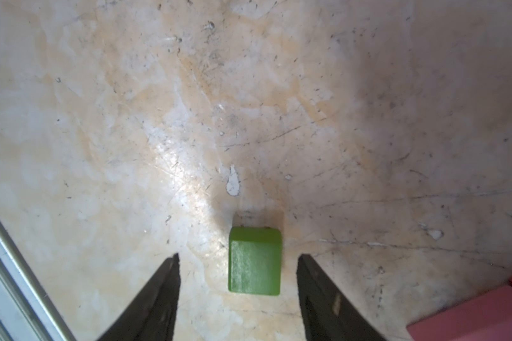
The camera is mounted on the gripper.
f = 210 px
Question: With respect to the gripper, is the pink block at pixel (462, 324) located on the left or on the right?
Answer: I'm going with right.

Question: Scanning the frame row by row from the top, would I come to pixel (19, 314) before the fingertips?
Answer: No.

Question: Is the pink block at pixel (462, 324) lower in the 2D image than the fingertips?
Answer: Yes.

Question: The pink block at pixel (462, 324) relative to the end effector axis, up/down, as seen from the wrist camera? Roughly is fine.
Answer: It's 0.04m down.

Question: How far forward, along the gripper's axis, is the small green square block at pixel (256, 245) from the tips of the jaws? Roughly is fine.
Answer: About 0.02m.

